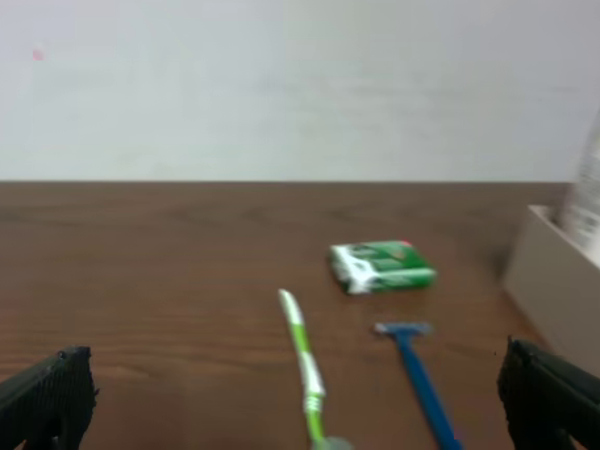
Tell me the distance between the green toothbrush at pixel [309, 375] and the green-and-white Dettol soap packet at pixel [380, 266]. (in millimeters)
They're about 140 millimeters apart.
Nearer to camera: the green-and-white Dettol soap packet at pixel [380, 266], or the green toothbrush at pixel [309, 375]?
The closer one is the green toothbrush.
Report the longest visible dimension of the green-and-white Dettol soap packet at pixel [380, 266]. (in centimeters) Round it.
I'd guess 9 centimeters.
